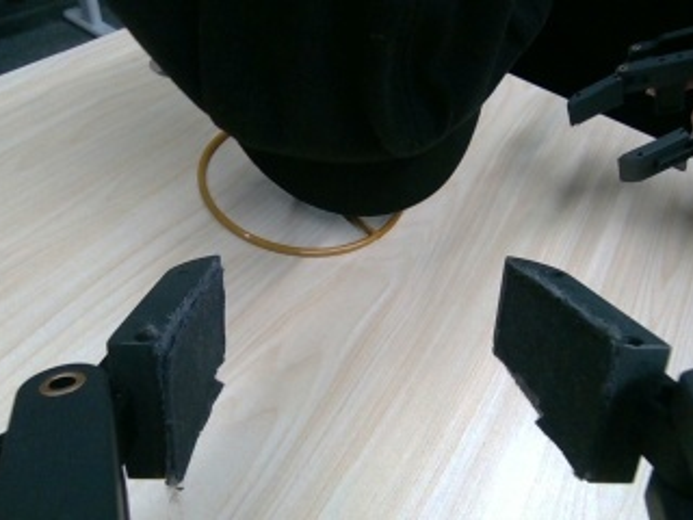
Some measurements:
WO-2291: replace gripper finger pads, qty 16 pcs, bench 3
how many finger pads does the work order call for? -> 16 pcs
The point at [533, 241] and the cap near [338, 87]: which one is nearer to the camera? -> the cap near [338, 87]
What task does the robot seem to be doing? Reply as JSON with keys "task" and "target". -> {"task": "reaching toward an item on a stand, likely to grasp it", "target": "black cap"}
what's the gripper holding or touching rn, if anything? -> Nothing, the jaws are empty
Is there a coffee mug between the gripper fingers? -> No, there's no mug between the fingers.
